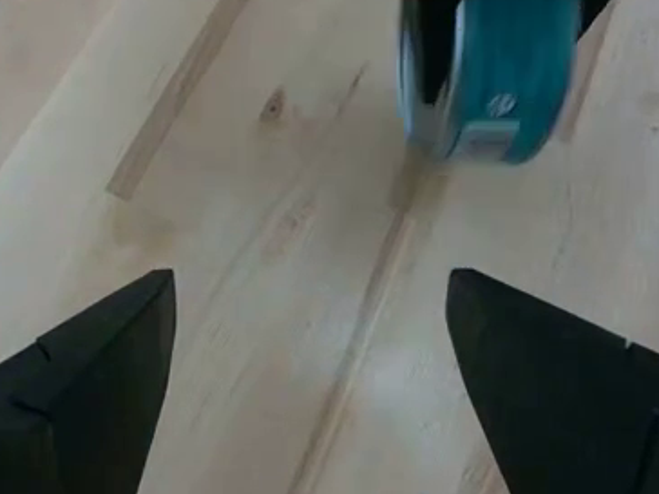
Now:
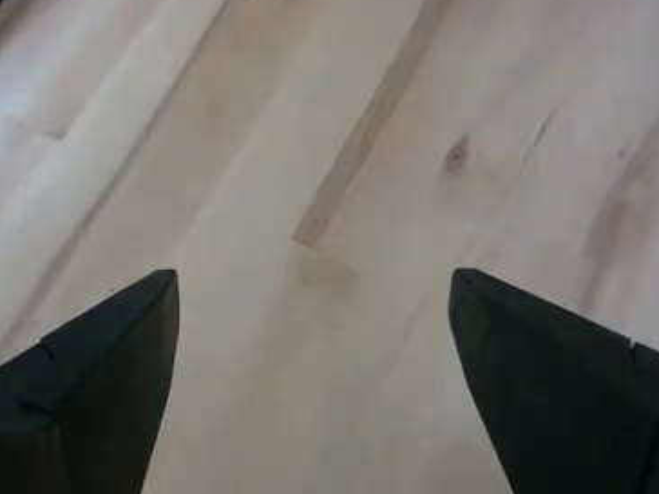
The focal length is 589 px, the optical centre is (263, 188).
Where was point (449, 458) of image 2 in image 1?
[260, 401]
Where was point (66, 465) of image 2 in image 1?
on the gripper
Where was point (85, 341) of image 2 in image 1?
on the gripper
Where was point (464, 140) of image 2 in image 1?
[280, 92]
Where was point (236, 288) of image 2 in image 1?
[44, 244]
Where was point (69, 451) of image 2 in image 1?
on the gripper
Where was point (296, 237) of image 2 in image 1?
[109, 189]
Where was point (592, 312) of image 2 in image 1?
[392, 255]
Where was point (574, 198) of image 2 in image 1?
[380, 149]
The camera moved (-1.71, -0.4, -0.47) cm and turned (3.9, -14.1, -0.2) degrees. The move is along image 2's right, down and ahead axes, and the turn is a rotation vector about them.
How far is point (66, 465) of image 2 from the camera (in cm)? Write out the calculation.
In image 1: it moves with the camera, so can't triangulate
Estimated depth ≈ 6.1 cm
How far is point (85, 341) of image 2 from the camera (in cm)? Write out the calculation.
In image 1: it moves with the camera, so can't triangulate
Estimated depth ≈ 7.5 cm
